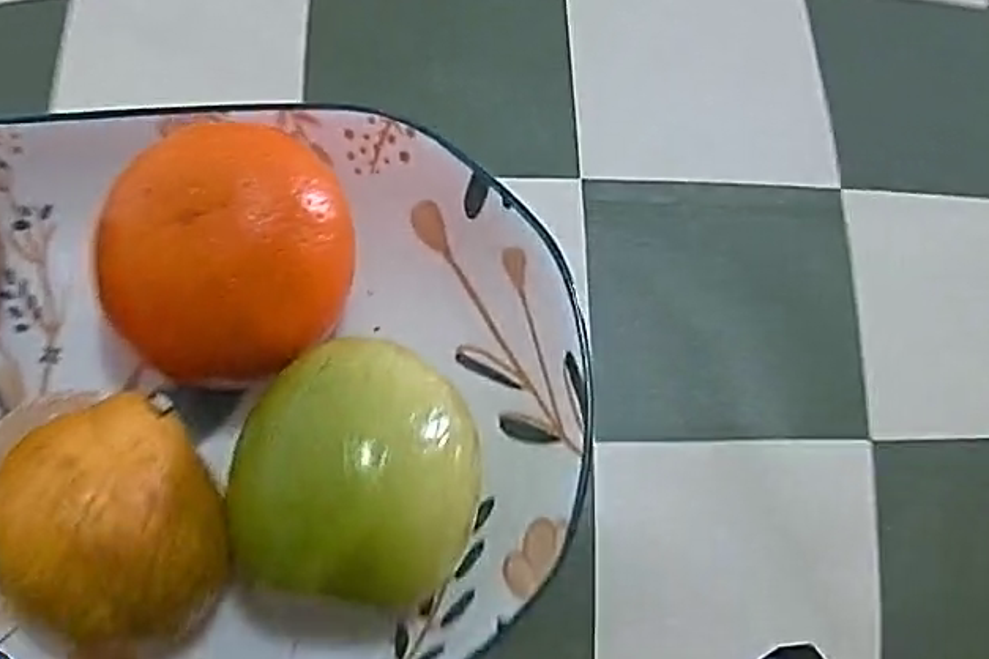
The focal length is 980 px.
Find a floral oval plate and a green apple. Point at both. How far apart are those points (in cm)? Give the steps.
Floral oval plate: pixel (461, 273), depth: about 24.3 cm
Green apple: pixel (355, 480), depth: about 19.3 cm
Difference in the image plane: about 5.3 cm
Depth difference = 24.3 - 19.3 = 5.0 cm
Total distance = sqrt(difference in the image plane^2 + depth difference^2) = sqrt(5.3^2 + 5.0^2) = 7.3 cm
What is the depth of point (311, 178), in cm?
21.6
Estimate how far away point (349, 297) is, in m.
0.227
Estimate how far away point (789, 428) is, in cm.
24.4
